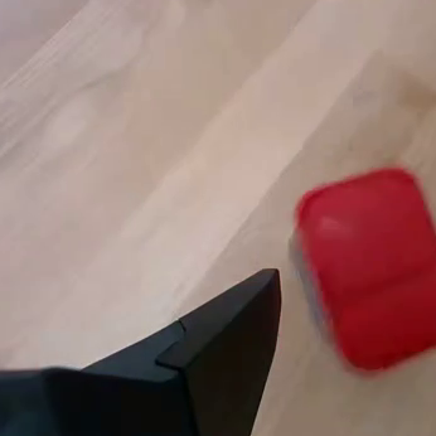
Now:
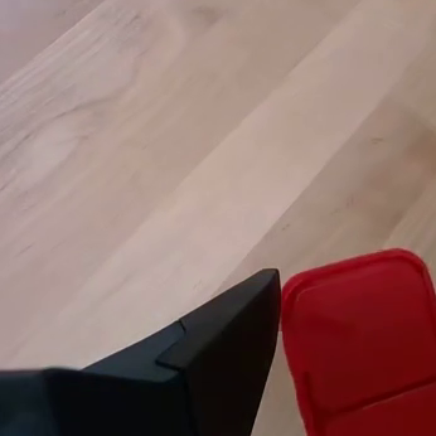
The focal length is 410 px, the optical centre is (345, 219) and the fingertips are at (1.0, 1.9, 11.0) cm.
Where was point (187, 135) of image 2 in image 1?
[195, 99]
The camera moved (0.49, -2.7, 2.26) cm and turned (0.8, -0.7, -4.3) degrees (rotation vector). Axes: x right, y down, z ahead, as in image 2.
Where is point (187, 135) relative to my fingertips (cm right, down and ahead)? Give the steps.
Match in image 1: (195, 99)
Lens distortion: small
Without the rotation = (195, 99) rotated by (-0.8, 0.7, 4.3) degrees = (210, 95)
Disparity in y = 95 - 135 = -40 px
Pixels from centre = 95 - 219 = -124 px
Depth = (focal length · move down - pixels from centre · move ahead) / disparity = (410 · (-2.7) - (-124) · 2.26) / (-40) = (-1107 - (-280.24)) / (-40) = -826.76 / (-40) = 20.7 cm
Right of the camera = (x - centre x) · depth / focal length = (187 - 345) · 20.7 / 410 = -8.0 cm
Down from the camera = (y - centre y) · depth / focal length = (135 - 219) · 20.7 / 410 = -4.2 cm
From the fingertips = (right, down, depth) - fingertips = (-8.0, -4.2, 20.7) - (1.0, 1.9, 11.0) = (-9.0, -6.1, 9.7) cm
Between the fingers? no
